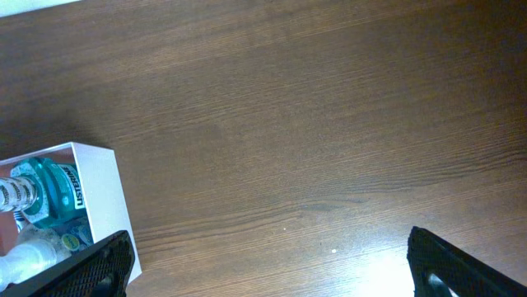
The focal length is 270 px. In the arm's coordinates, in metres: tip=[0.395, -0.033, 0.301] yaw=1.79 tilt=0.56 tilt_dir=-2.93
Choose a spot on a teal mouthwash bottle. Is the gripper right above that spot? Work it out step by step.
Teal mouthwash bottle: pixel (41, 192)
Spot straight below the gripper: (259, 198)
Offset right in the image ≈ -0.228 m
Offset up in the image ≈ 0.010 m
Image right, in the arm's axes = (cos(yaw), sin(yaw)) = (cos(1.79), sin(1.79)) = (-0.217, 0.976)
Image up, in the arm's axes = (-sin(yaw), cos(yaw)) = (-0.976, -0.217)
Move = offset right × image right + offset up × image up = -0.228 × (-0.217, 0.976) + 0.010 × (-0.976, -0.217) = (0.040, -0.225) m
New position = tip + move = (0.395, -0.033) + (0.040, -0.225) = (0.435, -0.258) m
Distance to move = √(0.040² + (-0.225)²) = 0.229 m
Lined up (within 0.02 m)? 0.229 ≥ 0.02, so no
